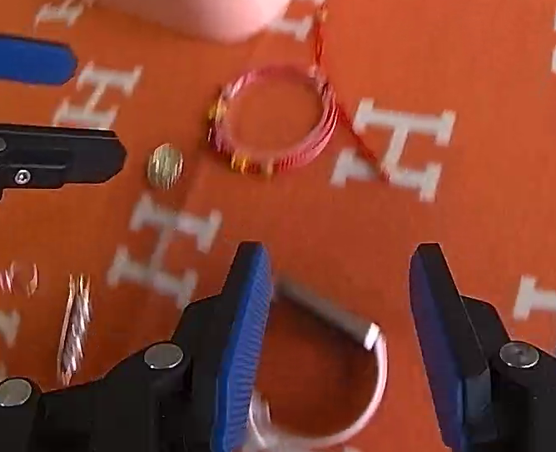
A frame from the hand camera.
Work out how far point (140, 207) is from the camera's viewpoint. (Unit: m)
Maybe 0.241 meters.
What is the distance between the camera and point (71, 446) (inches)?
About 3.0 inches.
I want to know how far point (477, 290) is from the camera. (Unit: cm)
That's 18.8 centimeters.
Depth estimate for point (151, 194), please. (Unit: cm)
Roughly 24.2 centimeters.
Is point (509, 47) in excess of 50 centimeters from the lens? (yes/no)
no
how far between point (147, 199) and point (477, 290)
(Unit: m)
Just about 0.154 meters.
